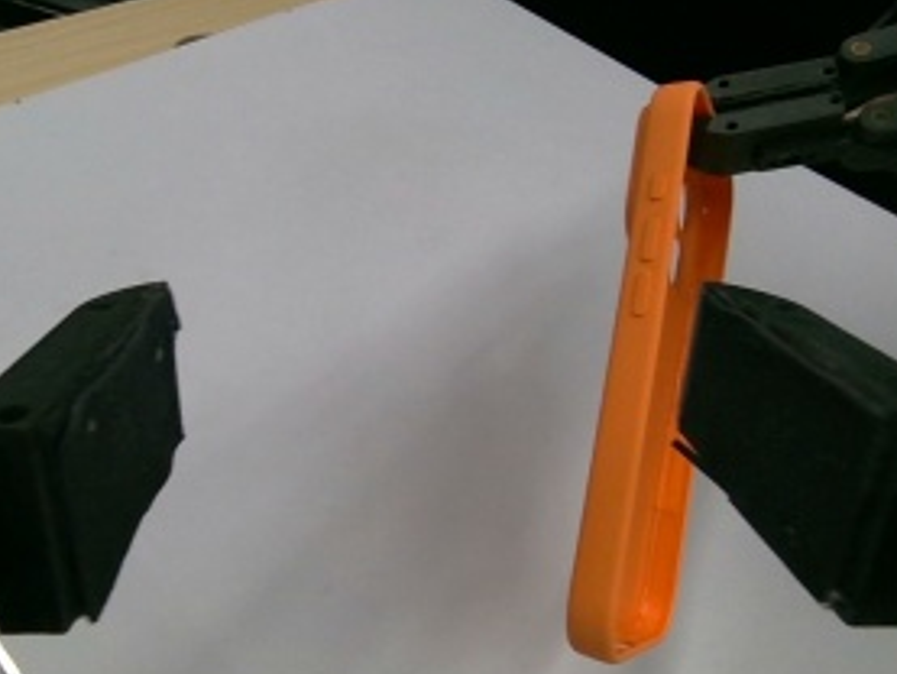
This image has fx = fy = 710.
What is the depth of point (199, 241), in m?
0.336
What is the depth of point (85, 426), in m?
0.074
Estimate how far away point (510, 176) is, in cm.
42.2
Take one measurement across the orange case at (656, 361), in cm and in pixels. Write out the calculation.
Actual size ≈ 15.1 cm
Edges: (613, 658), (696, 87)
Apparent size = √((696 − 613)² + (658 − 87)²) = 577 px
